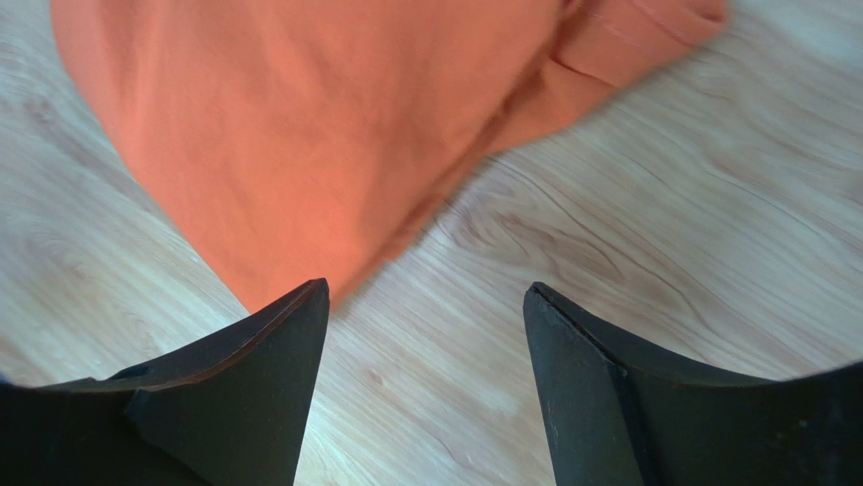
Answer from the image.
How far am I from the orange cloth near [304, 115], measured at the fingertips, in cm?
Answer:
7.7 cm
